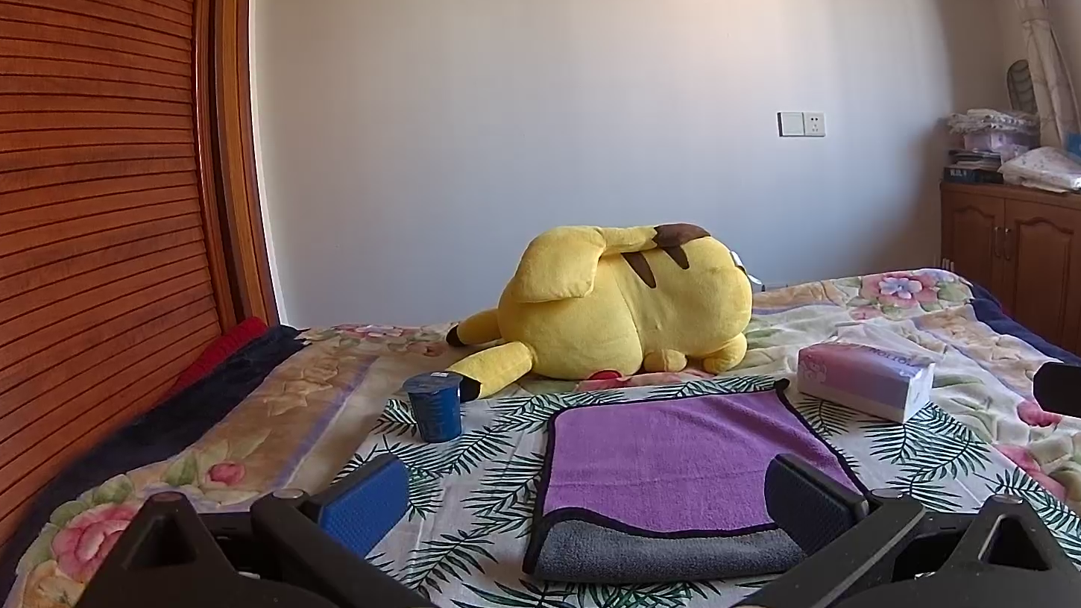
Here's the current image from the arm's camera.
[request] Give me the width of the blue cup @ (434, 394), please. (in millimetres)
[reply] about 55 mm
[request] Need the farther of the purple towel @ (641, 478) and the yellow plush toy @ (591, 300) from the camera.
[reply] the yellow plush toy
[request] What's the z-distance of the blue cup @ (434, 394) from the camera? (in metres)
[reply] about 0.590 m
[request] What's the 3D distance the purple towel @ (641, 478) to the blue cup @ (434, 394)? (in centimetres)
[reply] about 24.5 cm
